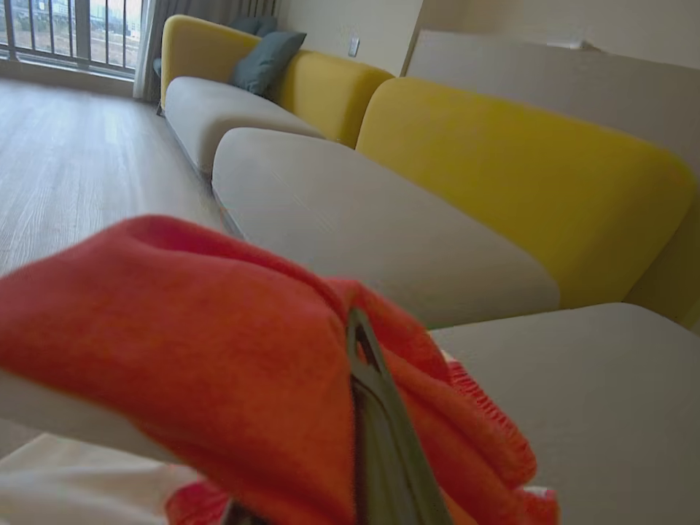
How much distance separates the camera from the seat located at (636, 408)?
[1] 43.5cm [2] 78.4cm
1

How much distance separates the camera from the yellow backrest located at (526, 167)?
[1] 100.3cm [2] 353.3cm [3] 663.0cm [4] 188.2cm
1

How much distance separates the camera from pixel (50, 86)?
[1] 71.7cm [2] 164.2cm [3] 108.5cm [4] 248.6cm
4

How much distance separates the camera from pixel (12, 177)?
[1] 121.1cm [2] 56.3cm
1

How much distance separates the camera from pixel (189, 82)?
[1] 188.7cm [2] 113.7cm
1

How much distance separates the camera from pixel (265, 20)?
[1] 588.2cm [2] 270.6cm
2

